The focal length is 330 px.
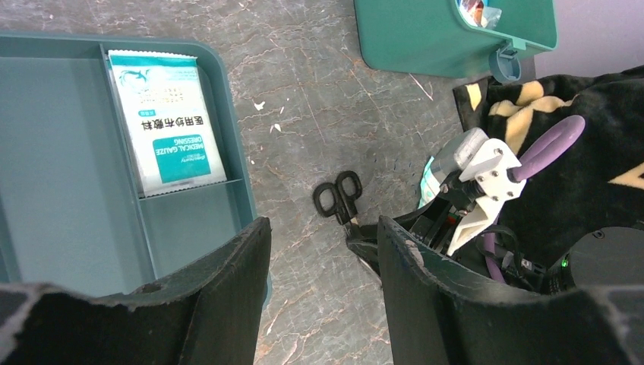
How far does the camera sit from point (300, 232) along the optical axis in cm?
31.4

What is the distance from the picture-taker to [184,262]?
0.831 feet

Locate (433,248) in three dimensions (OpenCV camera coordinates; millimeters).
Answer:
(75, 46, 233)

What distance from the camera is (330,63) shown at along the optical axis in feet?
1.14

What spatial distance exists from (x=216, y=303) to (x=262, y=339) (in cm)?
23.8

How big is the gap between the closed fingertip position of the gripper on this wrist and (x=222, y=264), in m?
0.06

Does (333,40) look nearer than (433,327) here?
No

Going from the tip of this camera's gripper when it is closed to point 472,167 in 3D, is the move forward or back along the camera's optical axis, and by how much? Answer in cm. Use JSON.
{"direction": "forward", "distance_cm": 4.5}

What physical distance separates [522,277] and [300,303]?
0.614ft

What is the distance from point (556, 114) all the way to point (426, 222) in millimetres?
337

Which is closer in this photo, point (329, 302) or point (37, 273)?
point (37, 273)

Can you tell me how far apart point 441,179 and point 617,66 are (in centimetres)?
58.9

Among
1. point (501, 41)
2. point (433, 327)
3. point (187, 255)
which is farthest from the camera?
point (501, 41)

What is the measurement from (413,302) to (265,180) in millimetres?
227

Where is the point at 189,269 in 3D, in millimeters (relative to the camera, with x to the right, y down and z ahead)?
(-37, 23, 88)

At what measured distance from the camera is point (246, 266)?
102 mm

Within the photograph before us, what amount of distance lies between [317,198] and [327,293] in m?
0.10

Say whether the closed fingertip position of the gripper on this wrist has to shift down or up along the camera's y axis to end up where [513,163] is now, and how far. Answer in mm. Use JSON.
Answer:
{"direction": "up", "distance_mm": 29}

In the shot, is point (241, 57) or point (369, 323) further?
point (369, 323)

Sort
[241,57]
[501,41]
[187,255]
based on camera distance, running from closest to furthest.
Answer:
[187,255], [241,57], [501,41]

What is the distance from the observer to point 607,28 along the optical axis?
0.57 m

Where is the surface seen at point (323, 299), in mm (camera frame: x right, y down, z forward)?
(-3, 115, 325)

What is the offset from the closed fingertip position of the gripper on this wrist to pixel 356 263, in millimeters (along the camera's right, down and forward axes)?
(33, 67, 201)

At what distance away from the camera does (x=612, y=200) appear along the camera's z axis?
39.5cm

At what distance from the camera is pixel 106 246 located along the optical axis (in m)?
0.23

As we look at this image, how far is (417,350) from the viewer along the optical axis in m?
0.08

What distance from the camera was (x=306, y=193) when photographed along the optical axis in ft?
1.05
